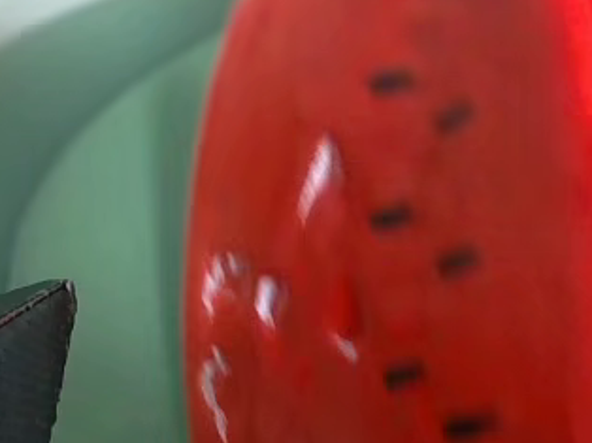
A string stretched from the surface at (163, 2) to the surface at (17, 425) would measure 117 mm.
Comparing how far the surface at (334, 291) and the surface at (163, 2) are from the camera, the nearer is the surface at (334, 291).
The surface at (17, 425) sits 81 mm from the camera.
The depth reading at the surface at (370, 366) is 77 mm.
